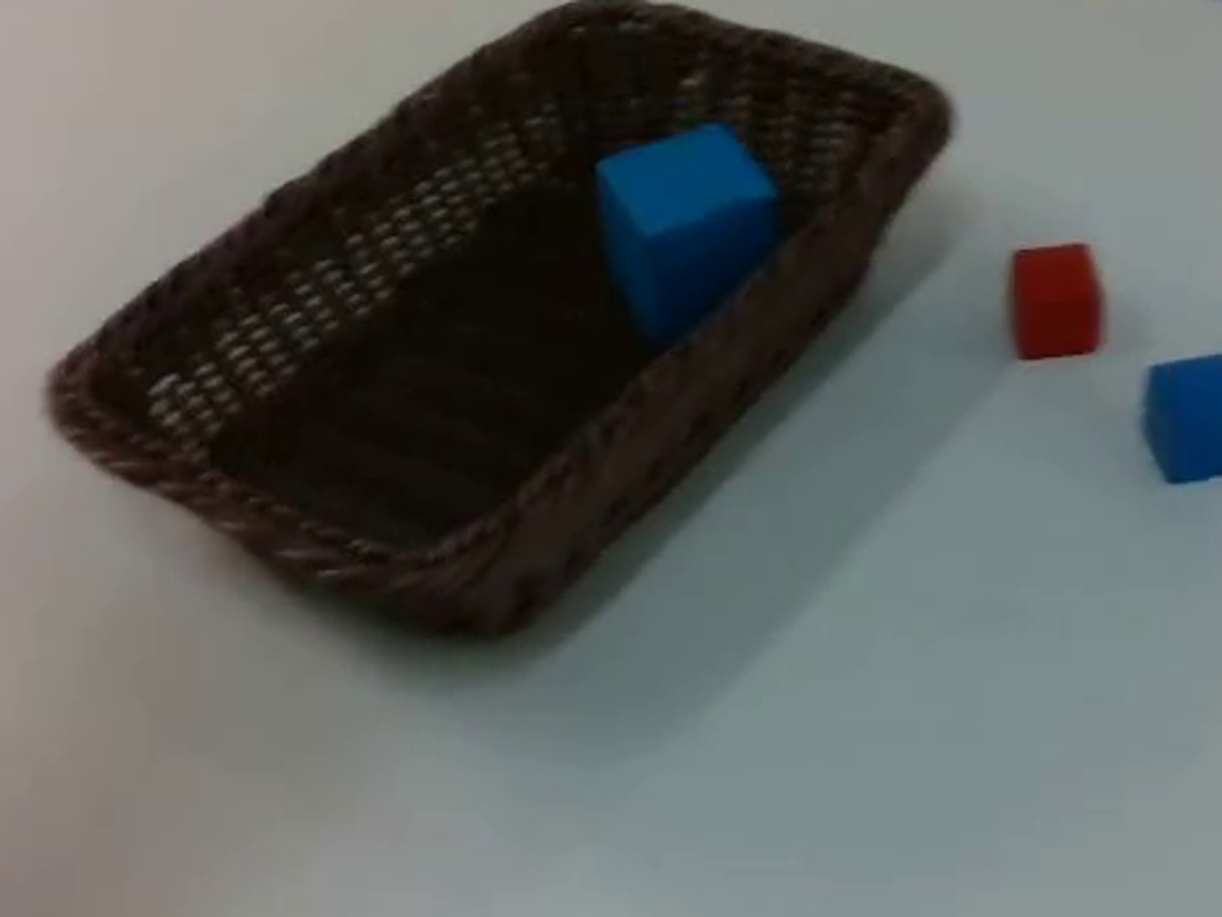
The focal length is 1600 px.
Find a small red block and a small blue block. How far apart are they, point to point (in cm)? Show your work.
Small red block: pixel (1052, 279), depth ≈ 57.3 cm
Small blue block: pixel (1199, 405), depth ≈ 52.4 cm
Difference across the image ≈ 6.5 cm
Depth difference = 57.3 - 52.4 = 4.9 cm
Total distance = √(difference across the image² + depth difference²) = √(6.5² + 4.9²) = 8.1 cm
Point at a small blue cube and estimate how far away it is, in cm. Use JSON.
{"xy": [689, 216], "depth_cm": 54.9}
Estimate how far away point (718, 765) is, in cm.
47.9
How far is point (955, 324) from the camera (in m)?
0.605
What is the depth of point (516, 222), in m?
0.647
